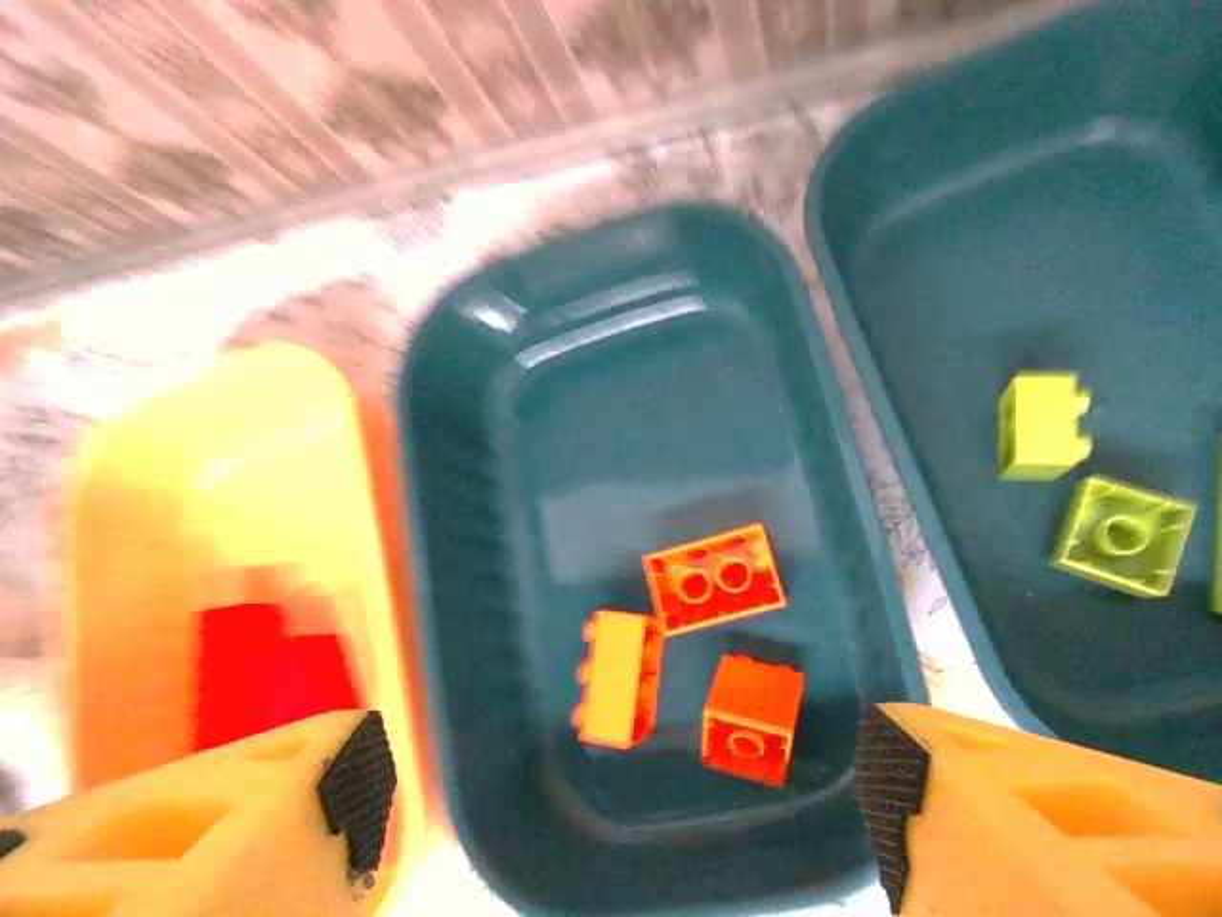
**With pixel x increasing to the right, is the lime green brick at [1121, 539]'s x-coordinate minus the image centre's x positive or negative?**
Positive.

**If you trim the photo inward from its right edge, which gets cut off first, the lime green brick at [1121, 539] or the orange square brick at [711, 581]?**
The lime green brick.

